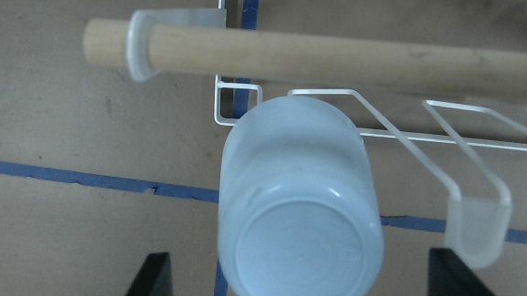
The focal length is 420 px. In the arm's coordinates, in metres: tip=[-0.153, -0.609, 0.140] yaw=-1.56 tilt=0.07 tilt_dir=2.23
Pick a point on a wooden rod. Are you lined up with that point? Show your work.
Wooden rod: pixel (419, 68)
Where the gripper would land: (296, 260)
Gap right in the picture ≈ 0.033 m
Gap up in the picture ≈ 0.074 m
Picture right, in the arm's axes = (cos(yaw), sin(yaw)) = (cos(-1.56), sin(-1.56)) = (0.011, -1.000)
Picture up, in the arm's axes = (-sin(yaw), cos(yaw)) = (1.000, 0.011)
Move = gap right × picture right + gap up × picture up = 0.033 × (0.011, -1.000) + 0.074 × (1.000, 0.011) = (0.074, -0.032) m
New position = tip + move = (-0.153, -0.609) + (0.074, -0.032) = (-0.079, -0.641) m
Length of the move = √(0.074² + (-0.032)²) = 0.081 m
Lined up (within 0.02 m)? 0.081 ≥ 0.02, so no
